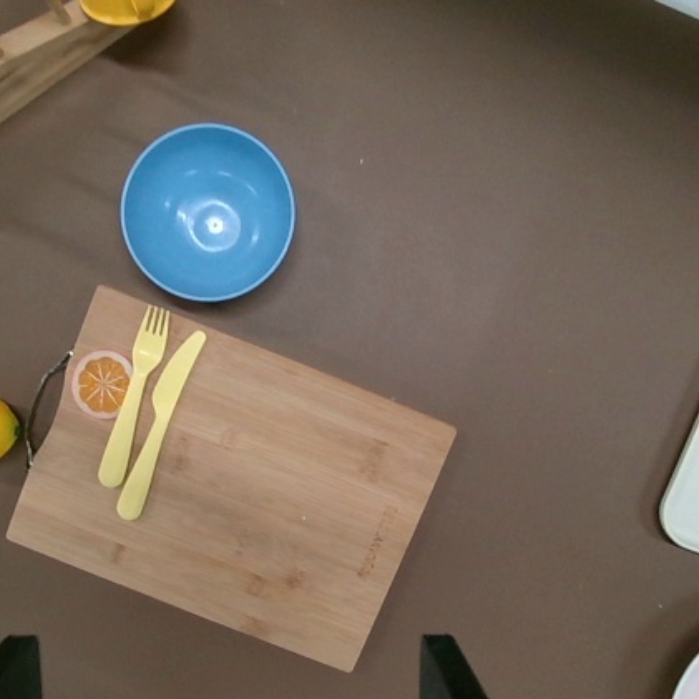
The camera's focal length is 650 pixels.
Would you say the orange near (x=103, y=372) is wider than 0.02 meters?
yes
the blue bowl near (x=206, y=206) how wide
approx. 0.135 meters
